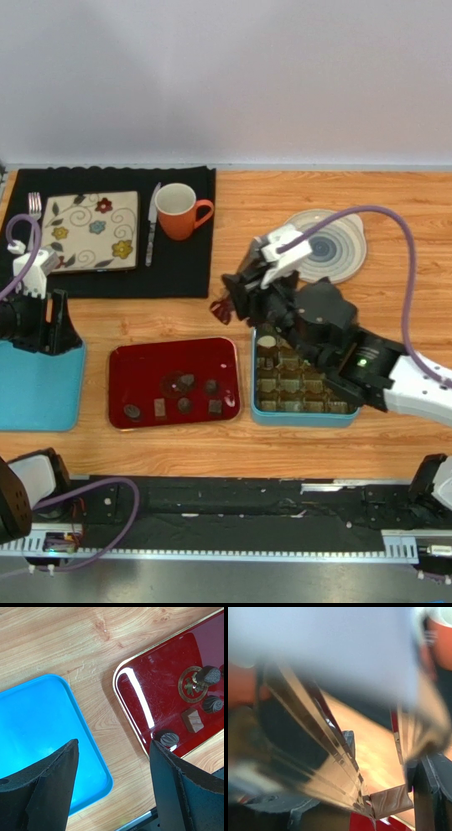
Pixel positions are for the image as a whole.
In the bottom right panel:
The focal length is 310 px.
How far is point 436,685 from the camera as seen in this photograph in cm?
47.2

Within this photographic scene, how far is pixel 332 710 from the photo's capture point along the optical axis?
500 millimetres

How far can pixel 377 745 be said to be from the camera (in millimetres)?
448

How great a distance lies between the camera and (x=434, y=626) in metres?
0.43

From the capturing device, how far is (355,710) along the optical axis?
0.49m

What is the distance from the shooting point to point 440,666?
48.9 cm

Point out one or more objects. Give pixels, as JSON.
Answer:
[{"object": "brown square chocolate", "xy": [392, 800]}]

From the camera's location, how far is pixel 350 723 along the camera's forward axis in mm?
480

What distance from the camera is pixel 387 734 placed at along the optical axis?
45.5 centimetres
